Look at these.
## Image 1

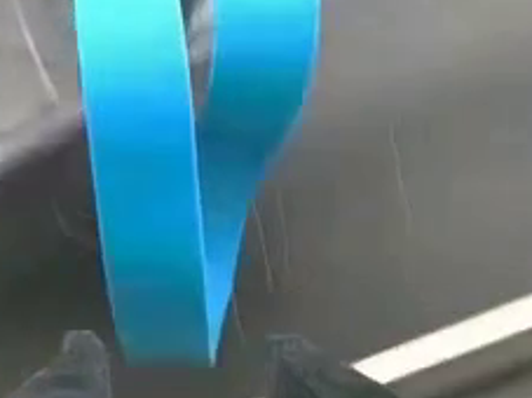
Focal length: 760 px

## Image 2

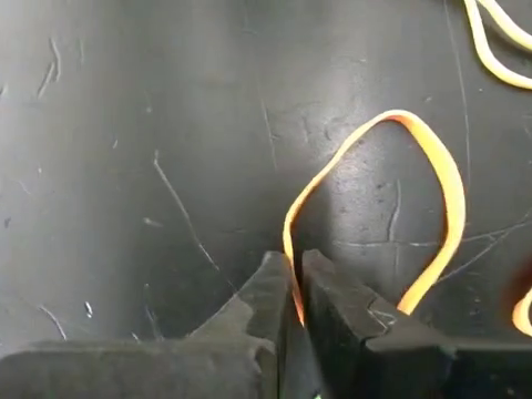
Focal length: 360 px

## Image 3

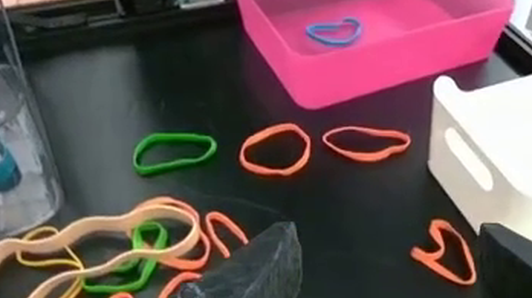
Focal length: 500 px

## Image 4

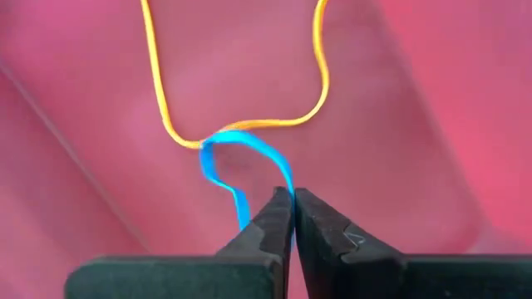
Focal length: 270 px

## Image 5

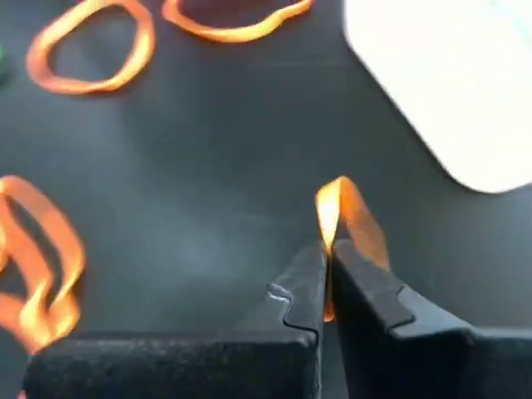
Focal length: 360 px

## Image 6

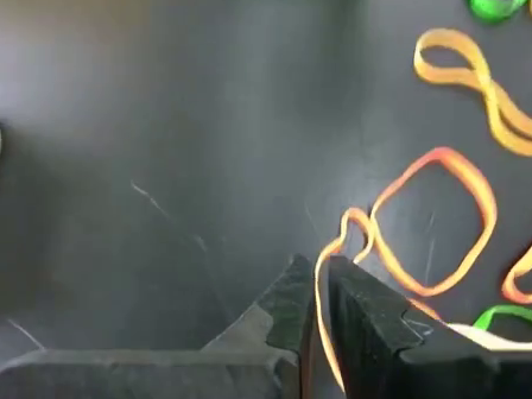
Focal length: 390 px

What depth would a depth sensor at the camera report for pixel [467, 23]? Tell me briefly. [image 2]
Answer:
Pixel [467, 23] sits about 10.1 centimeters away.
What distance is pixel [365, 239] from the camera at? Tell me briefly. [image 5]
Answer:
15.4 centimeters, roughly.
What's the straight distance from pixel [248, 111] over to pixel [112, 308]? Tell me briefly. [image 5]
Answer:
~11.0 centimeters
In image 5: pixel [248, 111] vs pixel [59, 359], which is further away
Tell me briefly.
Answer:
Pixel [248, 111], I'd say.
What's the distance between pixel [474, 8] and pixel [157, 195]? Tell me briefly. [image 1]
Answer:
approx 13.6 centimeters
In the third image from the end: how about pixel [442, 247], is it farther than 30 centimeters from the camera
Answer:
no
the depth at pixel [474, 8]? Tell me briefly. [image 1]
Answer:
That's 21.6 centimeters.
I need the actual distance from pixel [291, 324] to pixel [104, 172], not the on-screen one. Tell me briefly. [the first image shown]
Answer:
approx 12.1 centimeters
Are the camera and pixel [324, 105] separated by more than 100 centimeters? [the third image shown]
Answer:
no
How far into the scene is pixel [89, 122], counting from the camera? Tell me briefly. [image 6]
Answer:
20.4 centimeters or so.
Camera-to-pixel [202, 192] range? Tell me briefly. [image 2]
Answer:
Estimated at 10.5 centimeters.
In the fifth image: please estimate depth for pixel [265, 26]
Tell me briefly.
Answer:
Somewhere near 18.8 centimeters.
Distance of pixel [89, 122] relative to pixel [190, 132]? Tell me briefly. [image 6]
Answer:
Somewhere around 5.4 centimeters.
